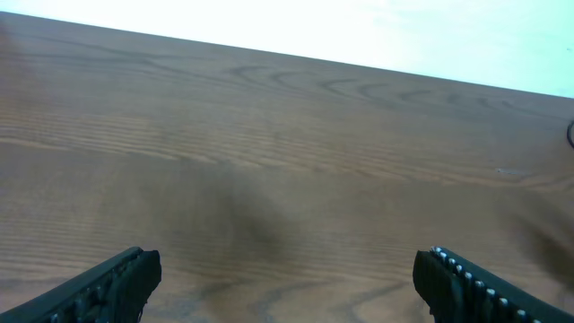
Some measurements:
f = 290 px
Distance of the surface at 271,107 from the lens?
roughly 58cm

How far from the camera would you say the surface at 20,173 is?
roughly 40cm

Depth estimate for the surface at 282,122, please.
roughly 56cm

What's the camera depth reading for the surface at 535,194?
roughly 57cm

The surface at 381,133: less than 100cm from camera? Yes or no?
yes

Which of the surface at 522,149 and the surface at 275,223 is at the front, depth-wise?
the surface at 275,223

